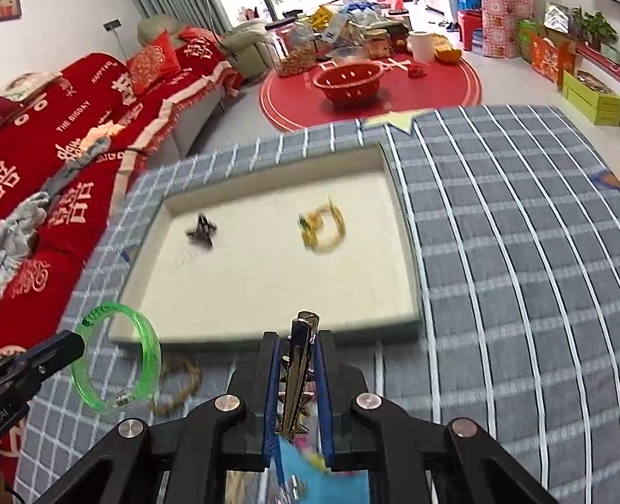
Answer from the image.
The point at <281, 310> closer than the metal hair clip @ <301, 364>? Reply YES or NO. NO
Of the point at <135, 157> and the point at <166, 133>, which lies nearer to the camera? The point at <135, 157>, I think.
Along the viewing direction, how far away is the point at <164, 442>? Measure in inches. Estimated at 2.4 inches.
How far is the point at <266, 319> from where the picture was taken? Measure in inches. Around 10.4 inches.
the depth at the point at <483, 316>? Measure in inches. Somewhere near 8.4 inches.
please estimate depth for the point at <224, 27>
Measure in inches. 101.4 inches.
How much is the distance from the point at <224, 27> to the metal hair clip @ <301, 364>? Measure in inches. Around 138.6 inches, point to point.
